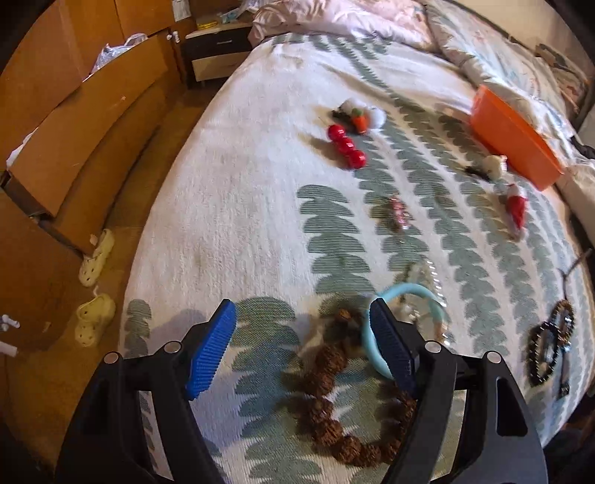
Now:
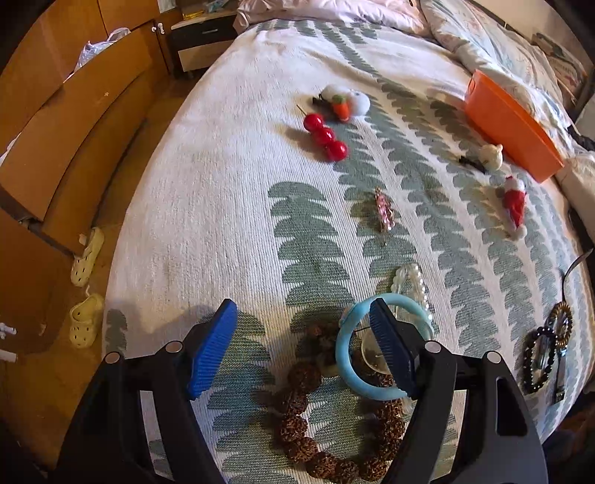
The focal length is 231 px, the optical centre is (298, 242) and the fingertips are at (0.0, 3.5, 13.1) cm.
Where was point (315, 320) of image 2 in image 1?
[341, 306]
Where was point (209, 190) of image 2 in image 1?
[240, 189]
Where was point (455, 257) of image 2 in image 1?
[463, 256]
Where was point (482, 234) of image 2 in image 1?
[487, 236]
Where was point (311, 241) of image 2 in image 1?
[336, 237]
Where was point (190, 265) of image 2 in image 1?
[223, 256]
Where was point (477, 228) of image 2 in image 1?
[482, 230]
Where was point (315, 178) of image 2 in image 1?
[338, 183]
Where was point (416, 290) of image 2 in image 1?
[430, 283]
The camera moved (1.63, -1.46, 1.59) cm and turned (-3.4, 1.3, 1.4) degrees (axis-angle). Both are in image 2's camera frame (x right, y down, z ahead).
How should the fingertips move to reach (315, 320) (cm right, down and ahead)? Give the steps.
Same point in image 1: (341, 306)
Lens distortion: small
Corrected for the turn = (341, 306) rotated by (3.4, -1.3, -1.4) degrees = (336, 290)
Disparity in y = 290 − 320 = -30 px
Pixels from centre = 290 − 242 = 48 px
Depth = (focal length × move down − pixels from centre × move ahead) ÷ disparity = (231 × (-1.46) − 48 × 1.59) ÷ (-30) = (-337.26 − 76.32) ÷ (-30) = -413.58 ÷ (-30) = 13.8 cm
Right of the camera = (x − centre x) × depth ÷ focal length = (315 − 298) × 13.8 ÷ 231 = 1.0 cm
Down from the camera = (y − centre y) × depth ÷ focal length = (320 − 242) × 13.8 ÷ 231 = 4.7 cm
Offset = (right, down, depth) − fingertips = (1.0, 4.7, 13.8) − (0.0, 3.5, 13.1) = (1.0, 1.2, 0.7) cm
If I closed now, would that point be between the fingertips? maybe
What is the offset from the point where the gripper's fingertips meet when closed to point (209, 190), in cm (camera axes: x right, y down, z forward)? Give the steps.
Same point in image 1: (240, 189)
Lens distortion: too large to triangulate
Estimated depth ≈ 17.8 cm
Right of the camera ≈ -7.4 cm
Down from the camera ≈ -4.3 cm
Offset = (right, down, depth) − fingertips = (-7.4, -4.3, 17.8) − (0.0, 3.5, 13.1) = (-7.4, -7.8, 4.7) cm
If I closed now, would that point be between the fingertips? no
